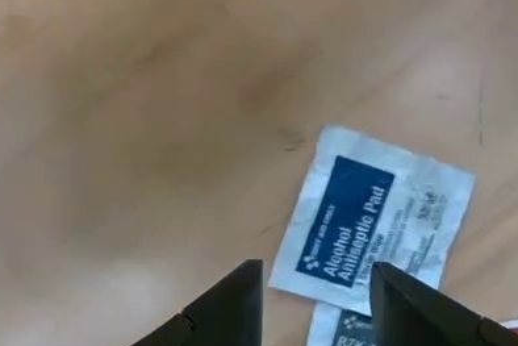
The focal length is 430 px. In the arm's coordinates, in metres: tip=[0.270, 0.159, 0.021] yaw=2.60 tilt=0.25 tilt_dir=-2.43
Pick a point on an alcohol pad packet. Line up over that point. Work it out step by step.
Alcohol pad packet: at (372, 224)
Going straight down, the gripper lands at: (306, 268)
Gap right in the image ≈ 0.020 m
Gap up in the image ≈ 0.014 m
Image right, in the arm's axes = (cos(yaw), sin(yaw)) = (cos(2.60), sin(2.60)) = (-0.857, 0.516)
Image up, in the arm's axes = (-sin(yaw), cos(yaw)) = (-0.516, -0.857)
Move = gap right * image right + gap up * image up = 0.020 * (-0.857, 0.516) + 0.014 * (-0.516, -0.857) = (-0.024, -0.002) m
New position = tip + move = (0.270, 0.159) + (-0.024, -0.002) = (0.246, 0.157) m
Distance to move = sqrt((-0.024)^2 + (-0.002)^2) = 0.024 m
Already lined up (within 0.02 m)? 0.024 >= 0.02, so no
